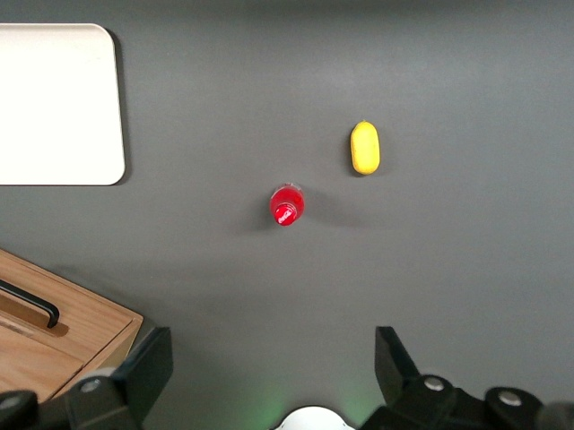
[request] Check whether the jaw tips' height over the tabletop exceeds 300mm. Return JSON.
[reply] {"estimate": true}
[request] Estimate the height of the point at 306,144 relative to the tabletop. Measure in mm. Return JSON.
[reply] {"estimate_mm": 0}
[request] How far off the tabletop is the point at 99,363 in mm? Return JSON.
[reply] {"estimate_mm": 144}
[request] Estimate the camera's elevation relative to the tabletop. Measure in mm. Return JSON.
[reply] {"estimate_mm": 620}
